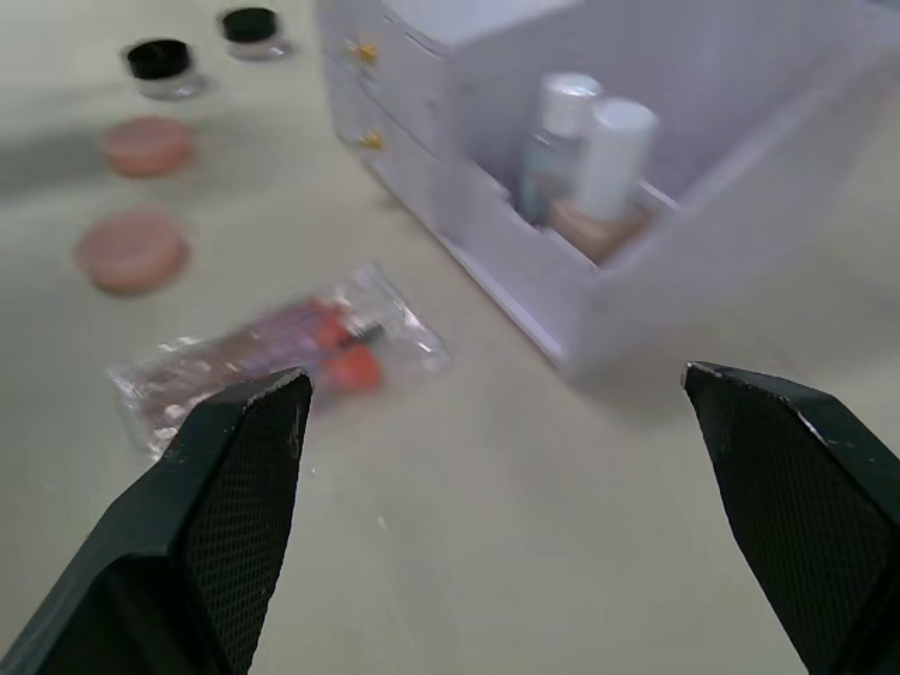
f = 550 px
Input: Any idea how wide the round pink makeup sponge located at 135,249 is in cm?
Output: 5.4
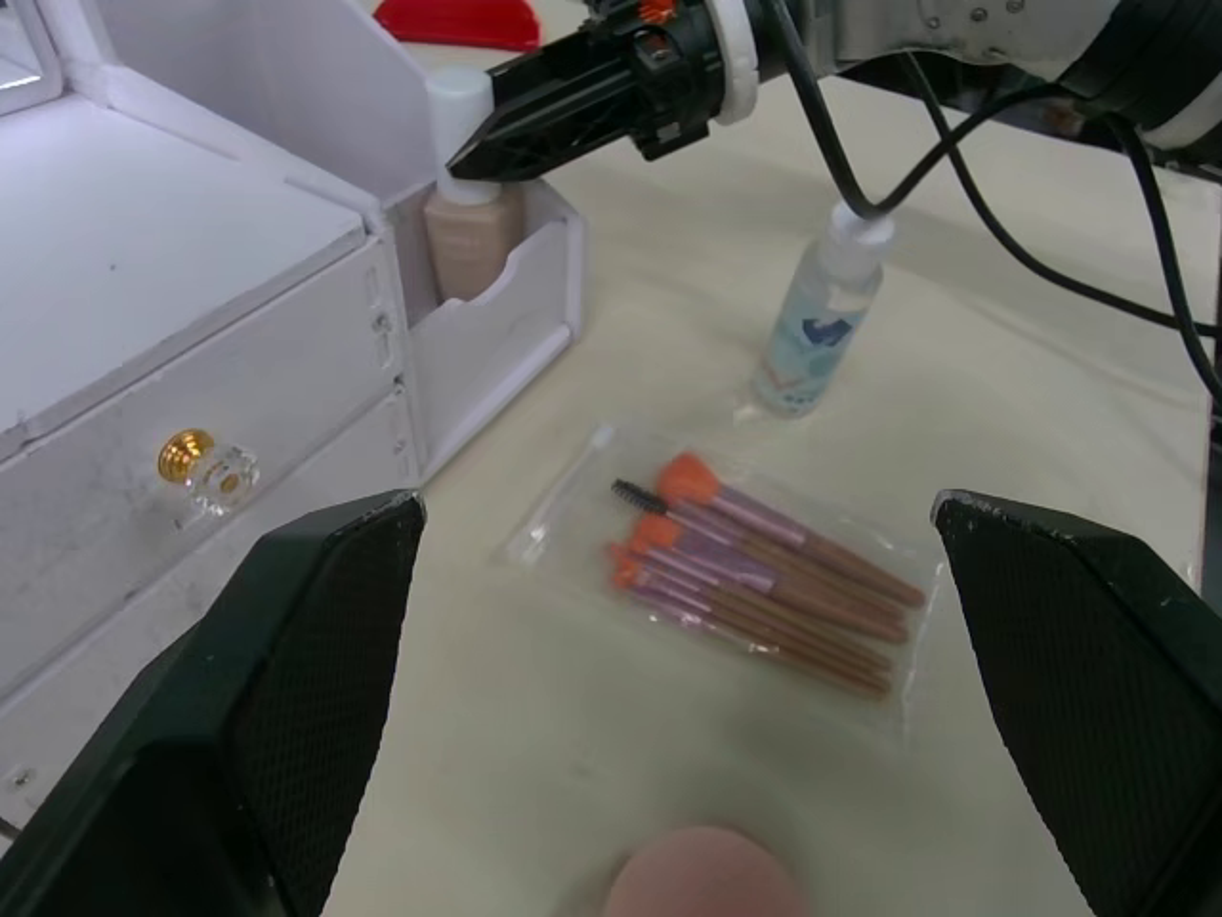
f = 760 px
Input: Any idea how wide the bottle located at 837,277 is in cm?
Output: 3.1
